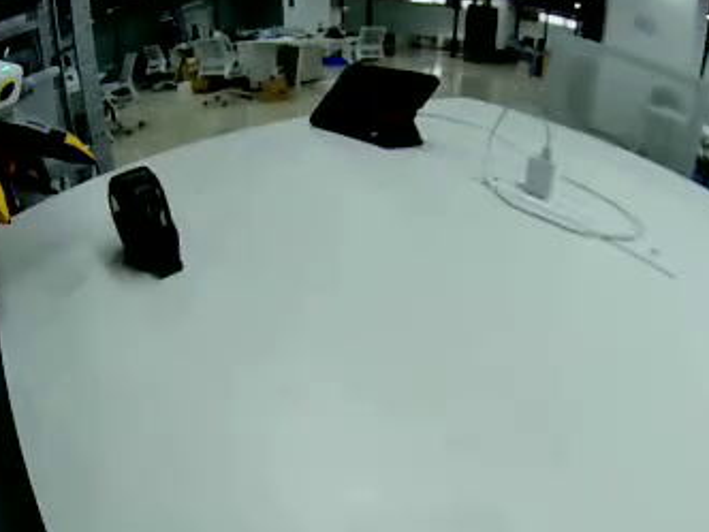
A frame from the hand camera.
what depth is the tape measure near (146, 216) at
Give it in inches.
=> 14.8 inches.
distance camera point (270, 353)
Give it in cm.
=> 29.3 centimeters.
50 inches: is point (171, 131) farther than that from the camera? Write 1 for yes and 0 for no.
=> 1
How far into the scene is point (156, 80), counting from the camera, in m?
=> 4.775 meters.
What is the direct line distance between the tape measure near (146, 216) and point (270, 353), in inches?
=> 7.3 inches.
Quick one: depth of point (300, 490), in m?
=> 0.209 meters.
